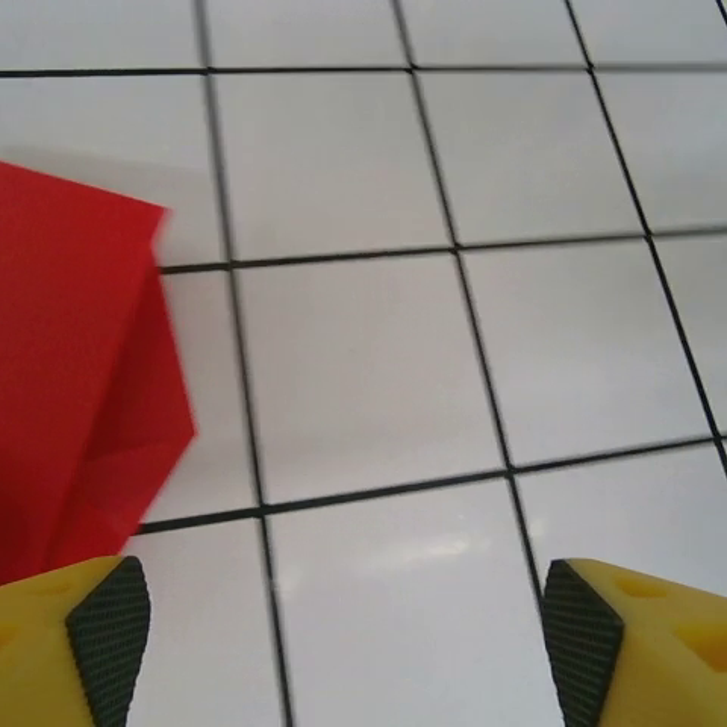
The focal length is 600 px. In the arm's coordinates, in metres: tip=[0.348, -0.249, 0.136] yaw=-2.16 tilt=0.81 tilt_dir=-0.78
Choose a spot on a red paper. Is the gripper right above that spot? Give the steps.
Red paper: at (31, 412)
Going straight down, the gripper lands at: (271, 577)
Gap right in the picture ~ -0.080 m
Gap up in the picture ~ 0.048 m
Picture right, in the arm's axes = (cos(yaw), sin(yaw)) = (cos(-2.16), sin(-2.16)) = (-0.556, -0.831)
Picture up, in the arm's axes = (-sin(yaw), cos(yaw)) = (0.831, -0.556)
Move = gap right * picture right + gap up * picture up = -0.080 * (-0.556, -0.831) + 0.048 * (0.831, -0.556) = (0.084, 0.040) m
Goal = tip + move = (0.348, -0.249) + (0.084, 0.040) = (0.432, -0.209) m
Distance to move = sqrt(0.084**2 + 0.040**2) = 0.093 m
Lined up (within 0.02 m)? 0.093 >= 0.02, so no
